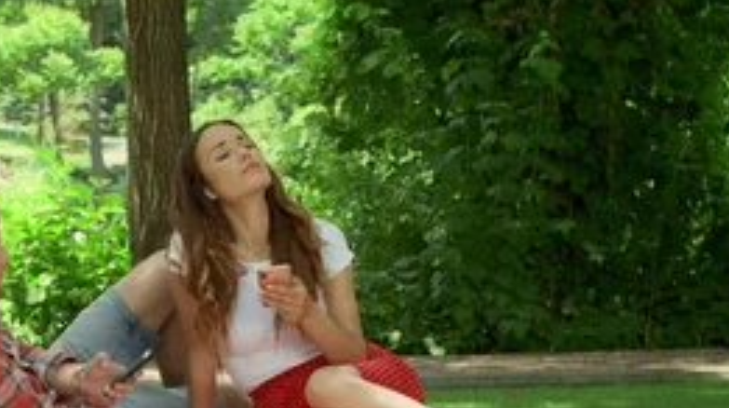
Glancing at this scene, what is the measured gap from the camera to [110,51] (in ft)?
155

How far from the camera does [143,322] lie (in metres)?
7.16

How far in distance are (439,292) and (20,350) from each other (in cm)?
473

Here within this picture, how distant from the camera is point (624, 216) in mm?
11453

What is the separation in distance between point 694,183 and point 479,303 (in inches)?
54.0

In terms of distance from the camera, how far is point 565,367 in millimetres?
9844

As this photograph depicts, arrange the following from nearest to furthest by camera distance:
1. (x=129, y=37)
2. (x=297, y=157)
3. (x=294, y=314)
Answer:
1. (x=294, y=314)
2. (x=129, y=37)
3. (x=297, y=157)

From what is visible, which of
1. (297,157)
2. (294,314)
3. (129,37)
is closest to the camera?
(294,314)

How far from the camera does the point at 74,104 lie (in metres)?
57.3

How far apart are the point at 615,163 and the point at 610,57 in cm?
56

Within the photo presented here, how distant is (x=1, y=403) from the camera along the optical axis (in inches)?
246

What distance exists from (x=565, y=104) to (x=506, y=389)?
2.71 metres

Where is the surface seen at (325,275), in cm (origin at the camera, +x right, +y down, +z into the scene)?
(-12, 22, 659)

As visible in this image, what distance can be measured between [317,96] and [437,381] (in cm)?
310

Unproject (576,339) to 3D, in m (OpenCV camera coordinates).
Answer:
(1.08, 0.69, 11.04)

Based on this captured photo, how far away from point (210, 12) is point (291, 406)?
4489 cm

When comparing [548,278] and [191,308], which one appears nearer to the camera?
[191,308]

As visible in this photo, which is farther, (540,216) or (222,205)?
(540,216)

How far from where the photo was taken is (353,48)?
11.8 m

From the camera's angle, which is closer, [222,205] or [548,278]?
[222,205]

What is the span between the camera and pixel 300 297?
20.0 feet

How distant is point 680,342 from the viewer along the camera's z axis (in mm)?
11157

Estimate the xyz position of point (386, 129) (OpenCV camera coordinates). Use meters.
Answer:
(0.12, -0.41, 11.83)
